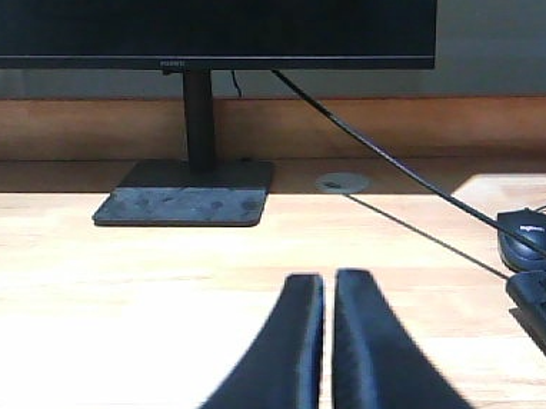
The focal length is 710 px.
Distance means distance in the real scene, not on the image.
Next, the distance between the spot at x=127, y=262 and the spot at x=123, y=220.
about 82 mm

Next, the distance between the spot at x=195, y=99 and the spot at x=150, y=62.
about 110 mm

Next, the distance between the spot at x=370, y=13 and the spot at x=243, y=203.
about 246 mm

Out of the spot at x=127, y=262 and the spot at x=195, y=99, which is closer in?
the spot at x=127, y=262

